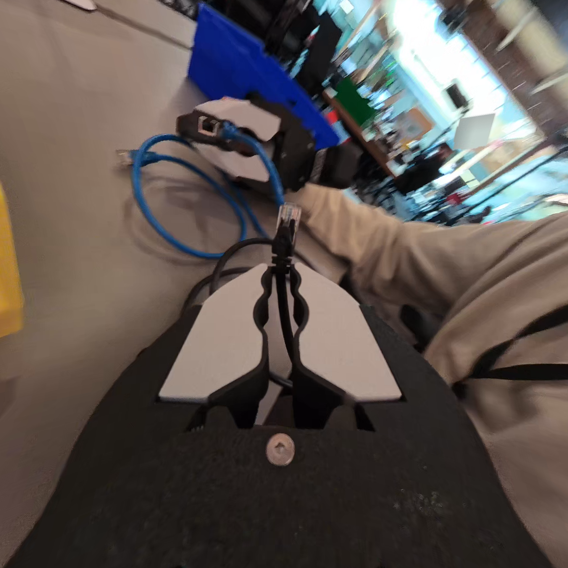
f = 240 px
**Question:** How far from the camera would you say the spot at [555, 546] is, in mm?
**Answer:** 173

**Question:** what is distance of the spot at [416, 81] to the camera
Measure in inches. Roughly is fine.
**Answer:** 180

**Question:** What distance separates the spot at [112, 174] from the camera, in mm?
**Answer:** 231

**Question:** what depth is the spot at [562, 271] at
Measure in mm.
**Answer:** 293

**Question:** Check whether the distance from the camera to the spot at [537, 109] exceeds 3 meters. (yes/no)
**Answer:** yes

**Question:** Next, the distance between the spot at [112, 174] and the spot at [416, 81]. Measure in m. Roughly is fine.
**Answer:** 6.37

